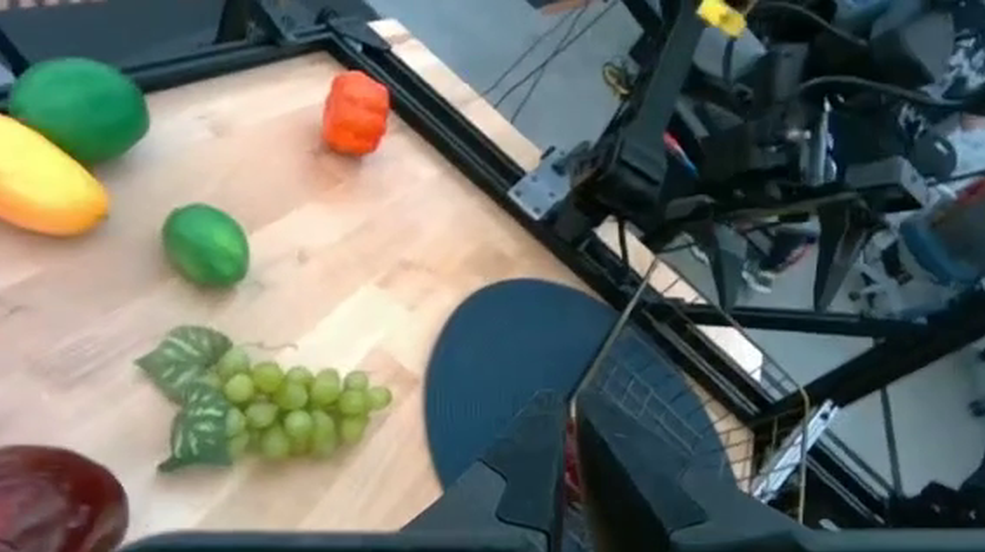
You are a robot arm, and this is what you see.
(1) Starting from the current fingertip position, how should the arm move in the gripper frame to reach the red apple at x=42, y=504 in centimeters? Number only. Positive means right and up and forward.
Solution: (-21.7, -10.4, 10.4)
(2) Starting from the current fingertip position, how should the arm move in the gripper frame to reach the fruit at x=77, y=101 in centimeters? Number only. Use signs: + is right and up and forward.
Solution: (-31.1, 6.5, 31.0)
